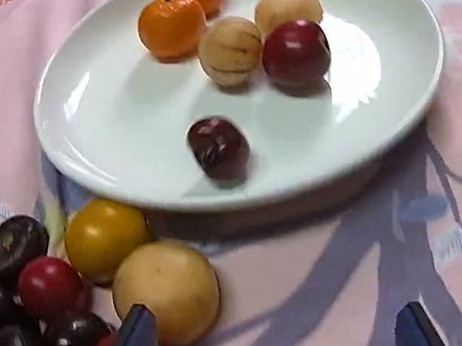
Input: A crop window is centered on the tan fruit at (172, 279). To re-center it on the dark red fruit at (295, 58), which way should it slide, right or left?
Output: right
Input: Taking x as the pixel column, increasing rightward, which object would argmin over x return: the dark red fruit at (295, 58) or the tan fruit at (172, 279)?
Output: the tan fruit
